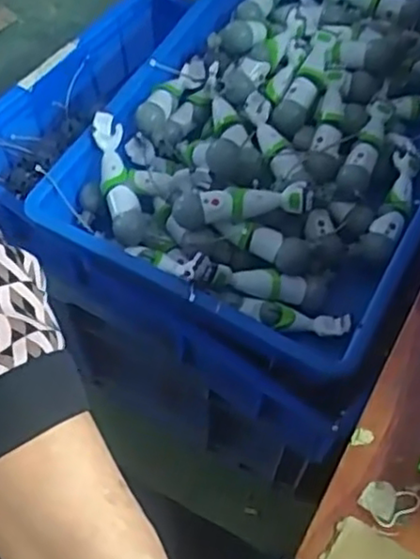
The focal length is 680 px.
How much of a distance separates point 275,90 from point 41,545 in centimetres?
64.9

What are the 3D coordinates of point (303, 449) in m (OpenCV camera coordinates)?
(0.107, 0.198, 0.776)

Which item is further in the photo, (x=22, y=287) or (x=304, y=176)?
(x=304, y=176)

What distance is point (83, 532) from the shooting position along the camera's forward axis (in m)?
0.23

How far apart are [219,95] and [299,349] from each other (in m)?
0.32

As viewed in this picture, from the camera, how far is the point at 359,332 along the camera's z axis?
64.6 cm

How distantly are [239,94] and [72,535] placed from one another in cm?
64.0

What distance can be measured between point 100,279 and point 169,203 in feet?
0.38

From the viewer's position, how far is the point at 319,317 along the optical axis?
2.327 ft

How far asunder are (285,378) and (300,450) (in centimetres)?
14.2

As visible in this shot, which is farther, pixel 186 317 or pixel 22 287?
pixel 186 317

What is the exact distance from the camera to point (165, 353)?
828mm

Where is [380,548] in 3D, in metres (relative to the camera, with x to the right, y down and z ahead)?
(0.078, 0.125, 0.309)

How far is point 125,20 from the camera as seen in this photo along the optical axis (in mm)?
994

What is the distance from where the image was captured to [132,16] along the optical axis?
39.14 inches

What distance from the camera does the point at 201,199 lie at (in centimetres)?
69.2

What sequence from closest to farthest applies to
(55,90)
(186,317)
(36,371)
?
(36,371) → (186,317) → (55,90)

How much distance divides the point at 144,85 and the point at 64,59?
184 mm

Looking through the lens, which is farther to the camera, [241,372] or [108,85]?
[108,85]

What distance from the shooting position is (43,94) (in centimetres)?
93.2

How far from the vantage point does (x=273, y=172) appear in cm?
73.1

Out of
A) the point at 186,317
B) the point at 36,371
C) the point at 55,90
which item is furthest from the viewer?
the point at 55,90

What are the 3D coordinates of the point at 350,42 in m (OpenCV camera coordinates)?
(0.163, -0.277, 0.831)
